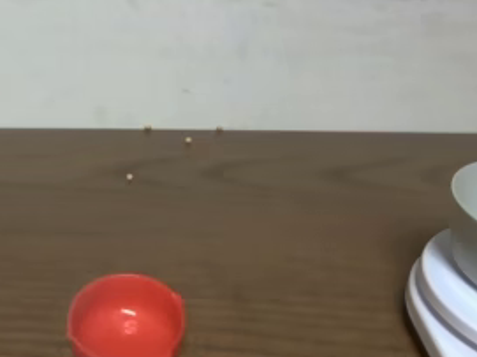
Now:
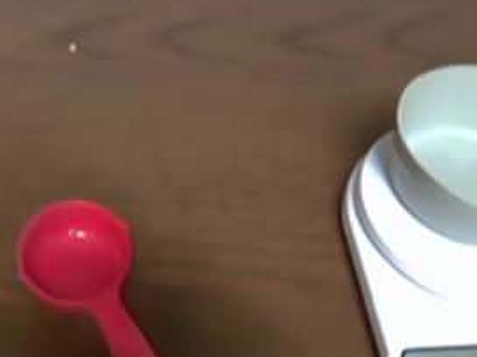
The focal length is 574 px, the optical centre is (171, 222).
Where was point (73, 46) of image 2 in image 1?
[130, 175]
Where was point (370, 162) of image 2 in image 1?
[430, 254]
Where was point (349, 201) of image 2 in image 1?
[412, 290]
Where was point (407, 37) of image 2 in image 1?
[448, 177]
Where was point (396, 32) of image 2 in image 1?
[437, 173]
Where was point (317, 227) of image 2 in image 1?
[380, 322]
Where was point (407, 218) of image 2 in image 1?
out of view
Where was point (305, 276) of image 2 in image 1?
out of view
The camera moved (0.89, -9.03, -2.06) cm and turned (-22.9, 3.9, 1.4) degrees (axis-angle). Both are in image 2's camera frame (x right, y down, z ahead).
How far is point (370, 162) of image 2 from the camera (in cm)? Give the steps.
In image 1: (430, 254)
Lens distortion: small
Corrected for the turn = (430, 254) rotated by (22.9, -3.9, -1.4) degrees = (396, 13)
Parallax in y = 13 - 162 = -149 px
Pixels from centre = 13 - 222 = -209 px
Depth = (focal length * move down - pixels from centre * move ahead) / parallax = (574 * (-9.03) - (-209) * (-2.06)) / (-149) = (-5183.22 - 430.54) / (-149) = -5613.76 / (-149) = 37.7 cm
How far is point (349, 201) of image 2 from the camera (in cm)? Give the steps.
In image 1: (412, 290)
Lens distortion: small
Corrected for the turn = (412, 290) rotated by (22.9, -3.9, -1.4) degrees = (373, 51)
Parallax in y = 51 - 201 = -150 px
Pixels from centre = 51 - 222 = -171 px
Depth = (focal length * move down - pixels from centre * move ahead) / parallax = (574 * (-9.03) - (-171) * (-2.06)) / (-150) = (-5183.22 - 352.26) / (-150) = -5535.48 / (-150) = 36.9 cm
